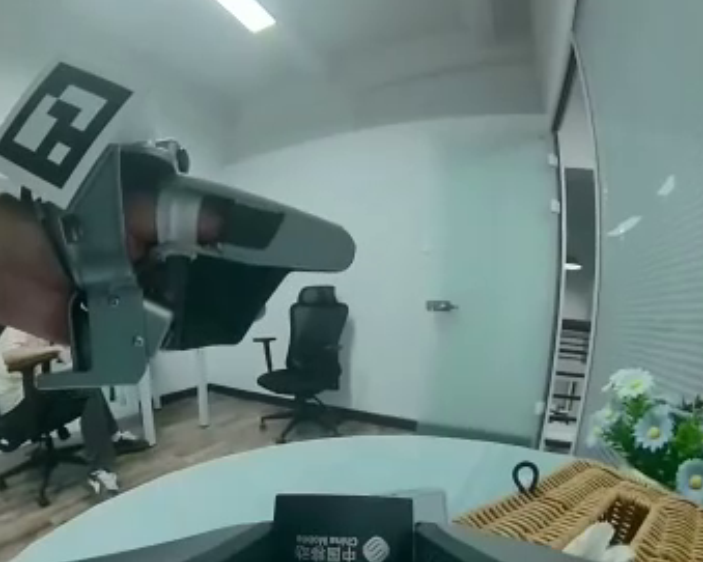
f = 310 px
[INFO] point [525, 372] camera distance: 197.2 cm
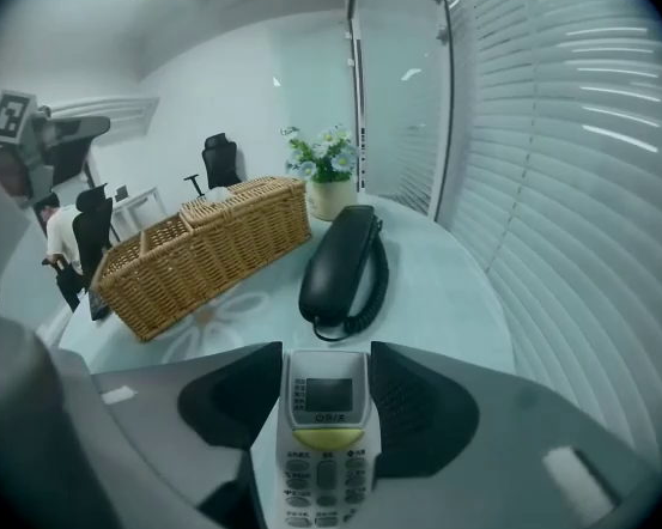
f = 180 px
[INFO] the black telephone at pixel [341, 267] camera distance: 17.8 cm
